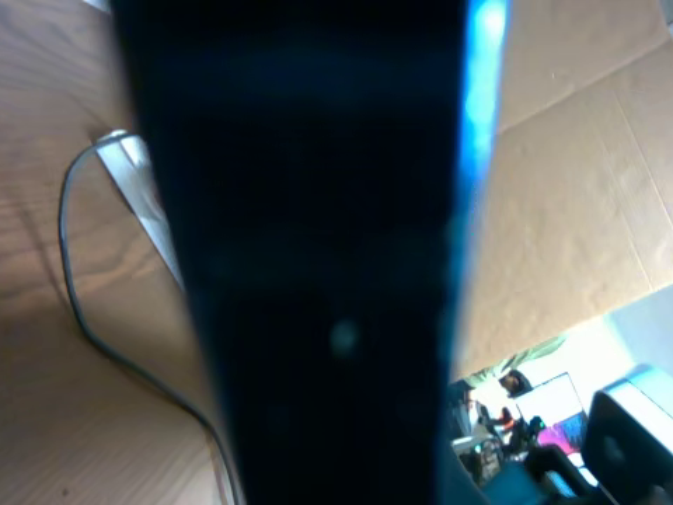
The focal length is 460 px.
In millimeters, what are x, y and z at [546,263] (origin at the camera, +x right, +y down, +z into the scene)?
(392, 20, 816)

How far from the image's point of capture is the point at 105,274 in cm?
41.3

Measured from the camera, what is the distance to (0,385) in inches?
11.35

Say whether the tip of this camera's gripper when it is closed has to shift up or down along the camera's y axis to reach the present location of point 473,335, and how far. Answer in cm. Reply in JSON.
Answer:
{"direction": "down", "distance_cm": 13.1}

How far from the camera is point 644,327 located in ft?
9.02

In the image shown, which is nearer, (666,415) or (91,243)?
(666,415)

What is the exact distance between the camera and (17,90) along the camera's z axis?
0.43 metres

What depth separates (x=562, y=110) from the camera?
0.76 meters

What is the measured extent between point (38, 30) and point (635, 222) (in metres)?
0.91

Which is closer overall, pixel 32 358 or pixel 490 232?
pixel 32 358

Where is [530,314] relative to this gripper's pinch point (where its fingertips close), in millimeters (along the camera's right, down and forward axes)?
(365, 86, 749)

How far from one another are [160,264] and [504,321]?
0.64 m

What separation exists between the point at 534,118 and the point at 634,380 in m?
0.73

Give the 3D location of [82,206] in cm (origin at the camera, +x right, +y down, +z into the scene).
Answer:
(-22.5, -4.1, 42.8)

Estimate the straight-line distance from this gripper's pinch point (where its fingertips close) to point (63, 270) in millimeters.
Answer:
356

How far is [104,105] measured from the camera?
546 millimetres

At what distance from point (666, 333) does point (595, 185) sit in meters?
2.65

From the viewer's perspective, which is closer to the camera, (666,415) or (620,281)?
(666,415)

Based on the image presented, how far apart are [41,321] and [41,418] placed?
68 millimetres

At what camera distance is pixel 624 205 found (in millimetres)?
768

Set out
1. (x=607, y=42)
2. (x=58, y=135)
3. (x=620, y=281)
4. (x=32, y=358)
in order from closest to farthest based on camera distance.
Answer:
(x=32, y=358) < (x=58, y=135) < (x=607, y=42) < (x=620, y=281)

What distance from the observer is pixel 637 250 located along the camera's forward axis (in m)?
0.78

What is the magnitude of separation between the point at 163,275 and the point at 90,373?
0.499 feet

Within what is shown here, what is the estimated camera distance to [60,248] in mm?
382

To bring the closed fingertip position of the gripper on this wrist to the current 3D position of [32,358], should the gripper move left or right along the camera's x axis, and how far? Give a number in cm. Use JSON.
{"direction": "left", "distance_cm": 20.5}

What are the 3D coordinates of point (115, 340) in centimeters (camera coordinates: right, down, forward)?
(-17.7, 7.1, 38.6)

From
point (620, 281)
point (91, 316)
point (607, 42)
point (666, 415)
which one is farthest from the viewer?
point (620, 281)
